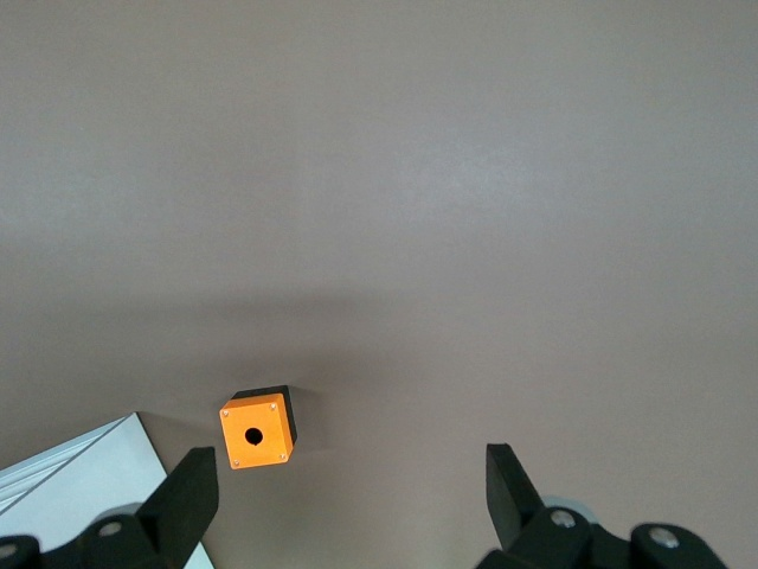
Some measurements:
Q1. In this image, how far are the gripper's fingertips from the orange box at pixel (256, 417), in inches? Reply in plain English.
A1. 16.6 in away.

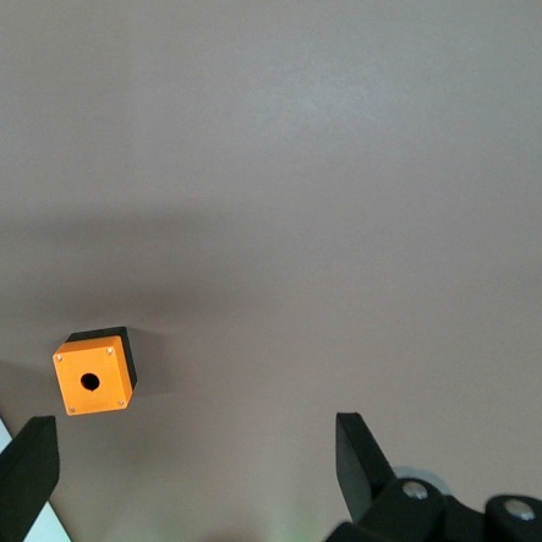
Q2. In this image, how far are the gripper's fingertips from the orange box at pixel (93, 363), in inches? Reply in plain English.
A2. 15.7 in away.

